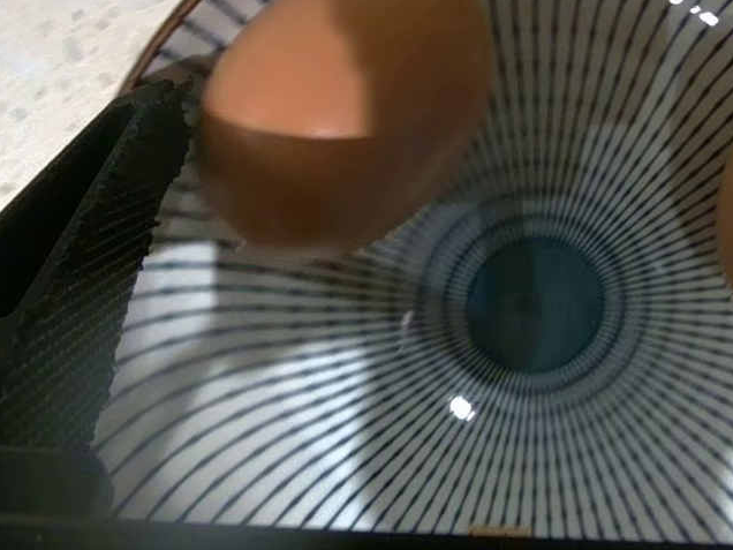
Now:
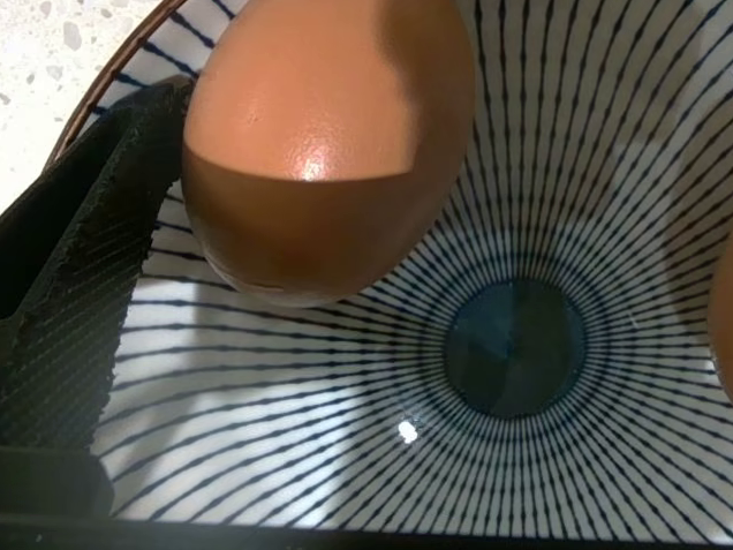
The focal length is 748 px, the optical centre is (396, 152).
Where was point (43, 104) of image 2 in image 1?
[54, 116]
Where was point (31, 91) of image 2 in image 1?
[42, 105]
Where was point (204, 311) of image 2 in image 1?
[223, 291]
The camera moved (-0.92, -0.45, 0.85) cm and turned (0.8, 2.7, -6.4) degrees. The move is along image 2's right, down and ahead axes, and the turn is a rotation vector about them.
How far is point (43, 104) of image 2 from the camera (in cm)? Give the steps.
Same point in image 1: (54, 116)
Lens distortion: small
Without the rotation = (54, 116) rotated by (-0.8, -2.7, 6.4) degrees = (17, 85)
Disparity in x = 17 − 43 = -26 px
Pixels from centre = 17 − 396 = -379 px
Depth = (focal length × move right − pixels from centre × move ahead) / disparity = (748 × (-0.92) − (-379) × 0.85) / (-26) = (-688.16 − (-322.15)) / (-26) = -366.01 / (-26) = 14.1 cm
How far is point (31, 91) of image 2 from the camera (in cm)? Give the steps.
Same point in image 1: (42, 105)
Lens distortion: small
Without the rotation = (42, 105) rotated by (-0.8, -2.7, 6.4) degrees = (5, 72)
Disparity in x = 5 − 31 = -26 px
Pixels from centre = 5 − 396 = -391 px
Depth = (focal length × move right − pixels from centre × move ahead) / disparity = (748 × (-0.92) − (-391) × 0.85) / (-26) = (-688.16 − (-332.35)) / (-26) = -355.81 / (-26) = 13.7 cm
